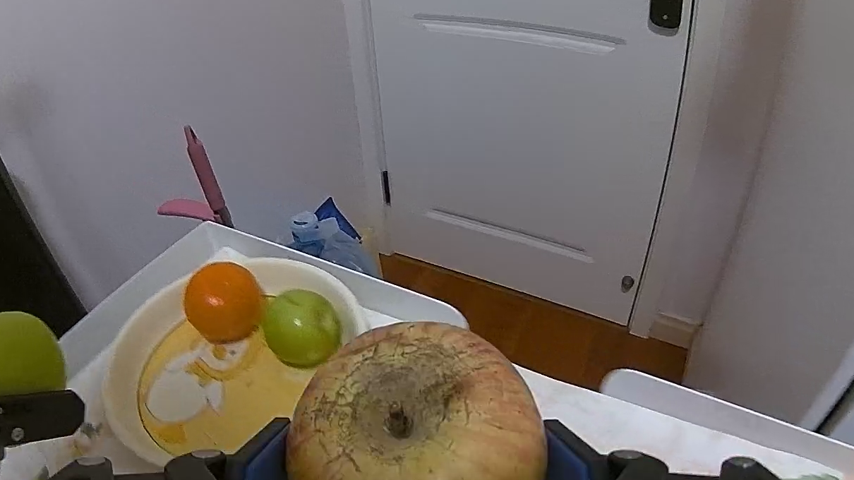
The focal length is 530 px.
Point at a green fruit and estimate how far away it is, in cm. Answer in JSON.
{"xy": [10, 356], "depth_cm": 16.0}
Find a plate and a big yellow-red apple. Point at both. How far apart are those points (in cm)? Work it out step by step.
Plate: at (124, 363), depth ≈ 36.0 cm
Big yellow-red apple: at (417, 448), depth ≈ 10.7 cm
Gap across the image ≈ 22.3 cm
Depth gap = 36.0 − 10.7 = 25.3 cm
Straight-line distance = √(gap across the image² + depth gap²) = √(22.3² + 25.3²) = 33.7 cm
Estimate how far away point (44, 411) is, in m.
0.153
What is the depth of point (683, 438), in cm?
30.8
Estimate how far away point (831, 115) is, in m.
0.422
